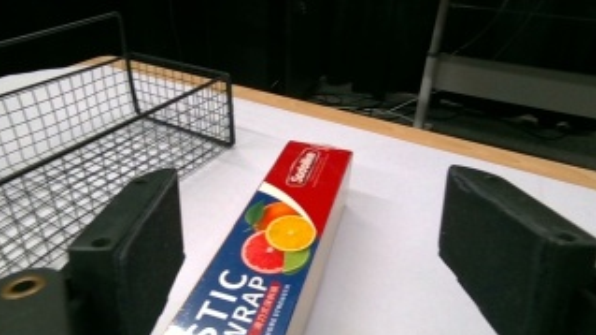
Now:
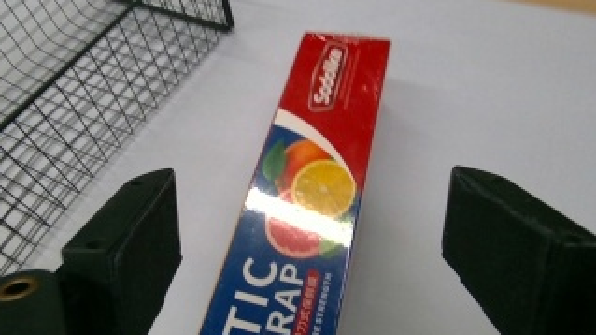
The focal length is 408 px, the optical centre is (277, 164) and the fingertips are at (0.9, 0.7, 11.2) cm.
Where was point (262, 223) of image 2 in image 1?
[239, 249]
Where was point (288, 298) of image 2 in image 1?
[253, 298]
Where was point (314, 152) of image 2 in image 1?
[286, 210]
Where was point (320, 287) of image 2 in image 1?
[280, 293]
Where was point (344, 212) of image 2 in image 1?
[305, 247]
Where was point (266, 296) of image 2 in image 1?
[235, 295]
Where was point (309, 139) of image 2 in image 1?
[283, 202]
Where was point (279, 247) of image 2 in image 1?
[250, 265]
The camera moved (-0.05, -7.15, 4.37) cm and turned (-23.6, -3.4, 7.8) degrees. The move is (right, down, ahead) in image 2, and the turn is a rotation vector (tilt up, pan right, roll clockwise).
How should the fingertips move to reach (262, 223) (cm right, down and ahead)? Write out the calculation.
Same point in image 1: (239, 249)
Lens distortion: small
Without the rotation = (239, 249) rotated by (23.6, 3.4, -7.8) degrees = (264, 82)
Shift in y = 82 − 223 = -141 px
Pixels from centre = 82 − 164 = -82 px
Depth = (focal length × move down − pixels from centre × move ahead) ÷ shift = (408 × (-7.15) − (-82) × 4.37) ÷ (-141) = (-2917.2 − (-358.34)) ÷ (-141) = -2558.86 ÷ (-141) = 18.1 cm
Right of the camera = (x − centre x) × depth ÷ focal length = (262 − 277) × 18.1 ÷ 408 = -0.7 cm
Down from the camera = (y − centre y) × depth ÷ focal length = (223 − 164) × 18.1 ÷ 408 = 2.6 cm
From the fingertips = (right, down, depth) − fingertips = (-0.7, 2.6, 18.1) − (0.9, 0.7, 11.2) = (-1.6, 1.9, 6.9) cm
Between the fingers? no
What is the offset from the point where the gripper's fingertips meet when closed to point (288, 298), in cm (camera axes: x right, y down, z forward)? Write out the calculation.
Same point in image 1: (253, 298)
Lens distortion: small
Without the rotation = (253, 298) rotated by (23.6, 3.4, -7.8) degrees = (284, 126)
Shift in y = 126 − 298 = -172 px
Pixels from centre = 126 − 164 = -38 px
Depth = (focal length × move down − pixels from centre × move ahead) ÷ shift = (408 × (-7.15) − (-38) × 4.37) ÷ (-172) = (-2917.2 − (-166.06)) ÷ (-172) = -2751.14 ÷ (-172) = 16.0 cm
Right of the camera = (x − centre x) × depth ÷ focal length = (288 − 277) × 16.0 ÷ 408 = 0.4 cm
Down from the camera = (y − centre y) × depth ÷ focal length = (298 − 164) × 16.0 ÷ 408 = 5.3 cm
From the fingertips = (right, down, depth) − fingertips = (0.4, 5.3, 16.0) − (0.9, 0.7, 11.2) = (-0.5, 4.6, 4.8) cm
Between the fingers? no
